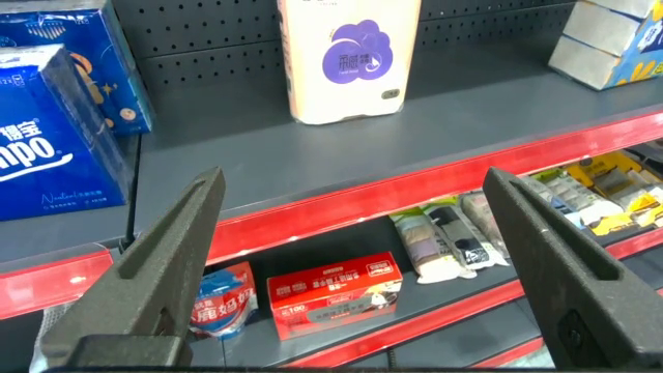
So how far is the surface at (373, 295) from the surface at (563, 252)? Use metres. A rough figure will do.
approx. 0.55 metres
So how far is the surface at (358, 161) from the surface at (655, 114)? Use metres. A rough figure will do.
approx. 0.43 metres
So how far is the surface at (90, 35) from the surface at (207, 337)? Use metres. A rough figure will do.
approx. 0.53 metres
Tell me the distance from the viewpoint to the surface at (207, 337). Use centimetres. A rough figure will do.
approx. 64 centimetres
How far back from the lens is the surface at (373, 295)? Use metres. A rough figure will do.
approx. 0.61 metres
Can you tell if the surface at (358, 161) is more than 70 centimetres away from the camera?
no
